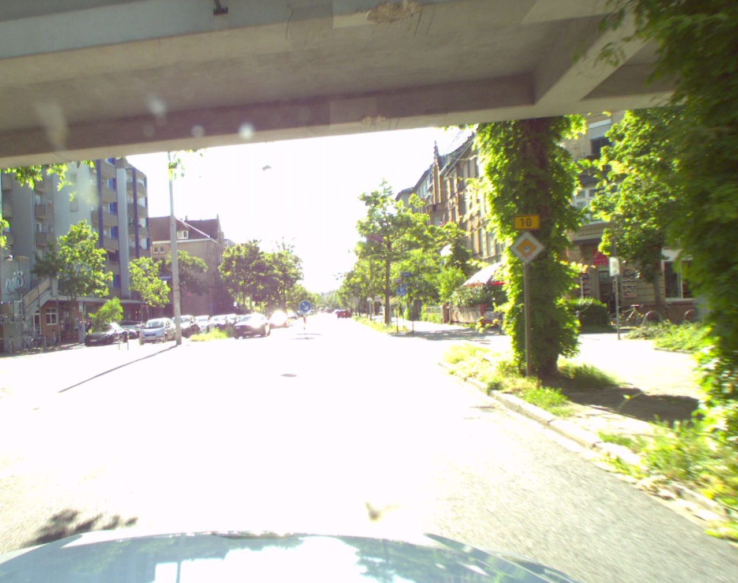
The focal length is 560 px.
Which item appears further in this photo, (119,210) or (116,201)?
(119,210)

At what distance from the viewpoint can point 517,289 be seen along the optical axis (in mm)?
11384

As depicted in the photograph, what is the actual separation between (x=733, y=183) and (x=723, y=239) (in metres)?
0.46

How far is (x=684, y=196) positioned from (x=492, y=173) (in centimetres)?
577

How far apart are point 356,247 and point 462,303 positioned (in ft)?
24.0

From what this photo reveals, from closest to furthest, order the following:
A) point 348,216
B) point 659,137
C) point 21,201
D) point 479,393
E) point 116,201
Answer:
point 659,137, point 479,393, point 348,216, point 21,201, point 116,201

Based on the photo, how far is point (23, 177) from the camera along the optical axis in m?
10.1

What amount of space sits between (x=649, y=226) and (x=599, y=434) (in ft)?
7.15

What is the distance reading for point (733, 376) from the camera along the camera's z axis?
552 centimetres

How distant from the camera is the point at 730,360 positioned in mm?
5670

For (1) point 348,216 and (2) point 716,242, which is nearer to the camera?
(2) point 716,242

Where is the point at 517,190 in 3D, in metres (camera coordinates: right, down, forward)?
(2.48, -1.78, 11.00)

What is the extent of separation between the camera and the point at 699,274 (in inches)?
230

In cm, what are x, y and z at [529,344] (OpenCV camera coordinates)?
(272, 95, 1100)

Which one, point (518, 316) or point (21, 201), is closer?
point (518, 316)

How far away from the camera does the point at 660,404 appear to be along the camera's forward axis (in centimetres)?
838

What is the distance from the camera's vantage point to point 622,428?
7077 mm

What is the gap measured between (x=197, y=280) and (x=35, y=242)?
24453mm

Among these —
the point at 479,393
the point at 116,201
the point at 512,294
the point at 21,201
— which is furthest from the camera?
the point at 116,201

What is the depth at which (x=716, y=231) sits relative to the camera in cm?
557

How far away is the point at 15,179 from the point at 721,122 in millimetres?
10727

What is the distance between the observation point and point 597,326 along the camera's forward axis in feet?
89.7

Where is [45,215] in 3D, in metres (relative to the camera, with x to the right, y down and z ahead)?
(-32.10, -7.55, 50.29)
